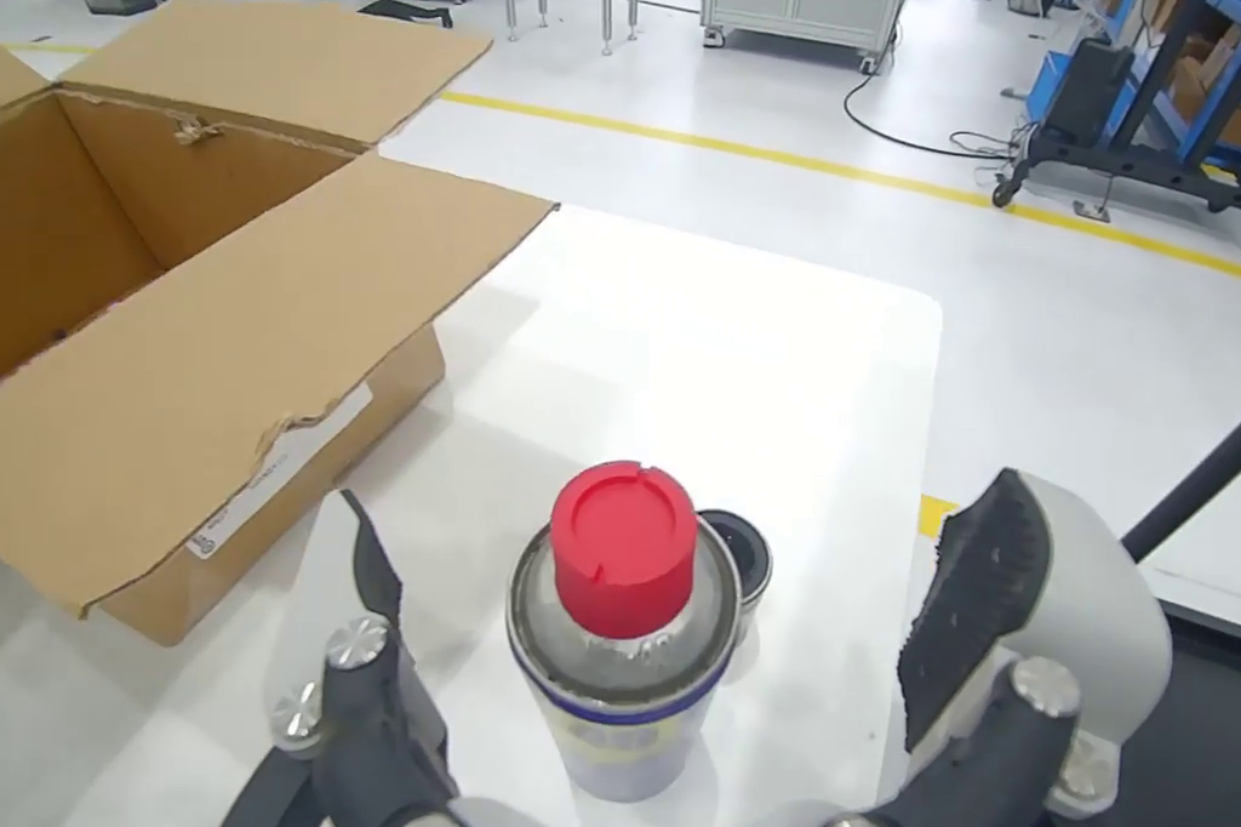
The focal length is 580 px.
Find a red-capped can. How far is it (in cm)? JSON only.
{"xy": [622, 622], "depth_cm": 12.9}
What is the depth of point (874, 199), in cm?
196.5
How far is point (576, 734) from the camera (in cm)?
16.5
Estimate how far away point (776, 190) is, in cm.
198.0
